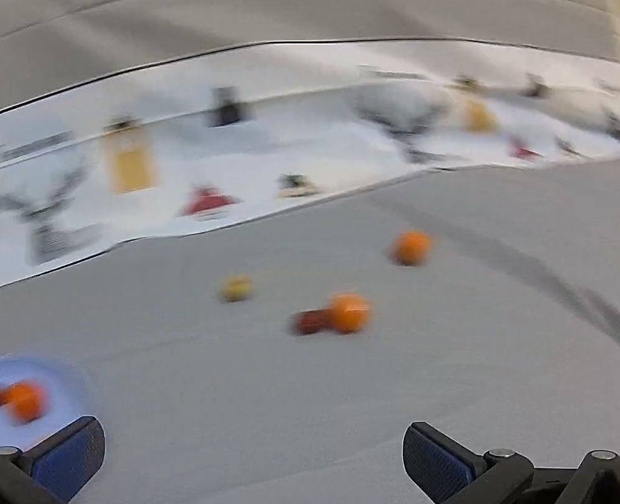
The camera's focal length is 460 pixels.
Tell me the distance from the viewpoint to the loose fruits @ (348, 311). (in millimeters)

432

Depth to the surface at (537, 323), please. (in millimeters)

425

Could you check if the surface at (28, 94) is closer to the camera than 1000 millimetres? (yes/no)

yes

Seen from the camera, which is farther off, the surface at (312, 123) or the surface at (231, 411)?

surface at (312, 123)

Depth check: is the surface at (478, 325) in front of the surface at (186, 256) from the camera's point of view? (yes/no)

yes

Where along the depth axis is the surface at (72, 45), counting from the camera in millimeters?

612

